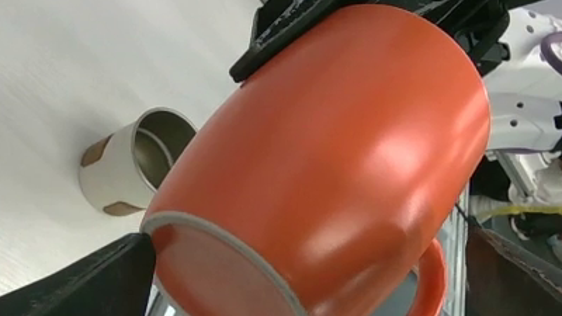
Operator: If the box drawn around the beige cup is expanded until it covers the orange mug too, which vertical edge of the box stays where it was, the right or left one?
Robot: left
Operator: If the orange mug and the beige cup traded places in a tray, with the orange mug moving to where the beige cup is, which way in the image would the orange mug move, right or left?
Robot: left
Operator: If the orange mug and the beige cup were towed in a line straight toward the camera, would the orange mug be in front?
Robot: yes
